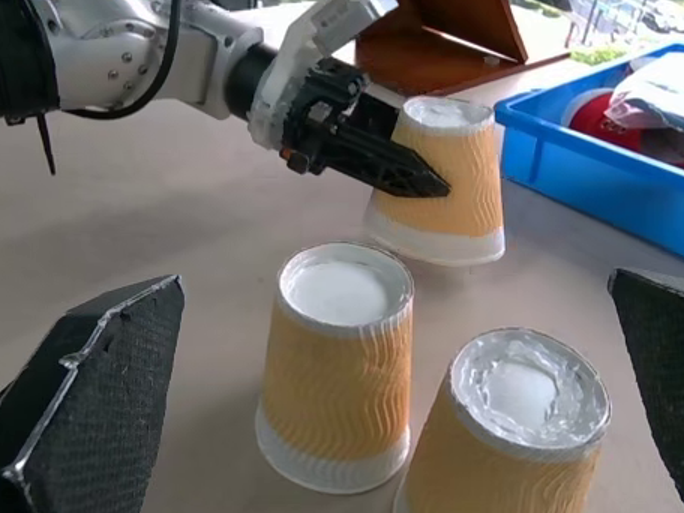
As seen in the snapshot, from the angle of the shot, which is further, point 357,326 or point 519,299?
point 519,299

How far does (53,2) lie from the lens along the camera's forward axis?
0.30 metres

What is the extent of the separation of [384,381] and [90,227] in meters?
0.25

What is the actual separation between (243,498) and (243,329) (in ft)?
0.33

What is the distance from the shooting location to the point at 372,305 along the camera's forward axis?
0.762 feet

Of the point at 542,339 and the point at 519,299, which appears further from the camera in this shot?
the point at 519,299

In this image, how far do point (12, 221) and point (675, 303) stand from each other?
41.0 cm

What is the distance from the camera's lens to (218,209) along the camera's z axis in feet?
1.38

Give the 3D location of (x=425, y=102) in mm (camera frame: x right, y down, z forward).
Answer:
(49, -92, 352)

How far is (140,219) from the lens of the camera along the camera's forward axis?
40.4cm

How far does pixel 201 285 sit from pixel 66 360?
11.40 inches

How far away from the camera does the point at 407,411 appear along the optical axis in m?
0.25

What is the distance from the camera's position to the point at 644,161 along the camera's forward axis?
0.40 metres

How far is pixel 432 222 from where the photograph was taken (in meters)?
0.35

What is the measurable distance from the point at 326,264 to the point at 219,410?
3.67 inches

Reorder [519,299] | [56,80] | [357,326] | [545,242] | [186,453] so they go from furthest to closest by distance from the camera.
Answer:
1. [545,242]
2. [519,299]
3. [56,80]
4. [186,453]
5. [357,326]

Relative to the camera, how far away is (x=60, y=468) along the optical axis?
2.47 inches

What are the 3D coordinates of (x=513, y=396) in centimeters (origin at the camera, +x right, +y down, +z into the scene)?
(5.8, 4.7, 20.4)

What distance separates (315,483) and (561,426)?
0.366ft

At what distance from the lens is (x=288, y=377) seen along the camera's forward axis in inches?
9.35

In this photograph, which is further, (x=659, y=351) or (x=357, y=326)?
(x=357, y=326)

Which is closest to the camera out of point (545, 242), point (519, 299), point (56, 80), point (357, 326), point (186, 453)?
point (357, 326)

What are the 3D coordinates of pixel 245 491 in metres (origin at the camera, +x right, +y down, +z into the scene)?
(-0.041, 0.098, 0.254)
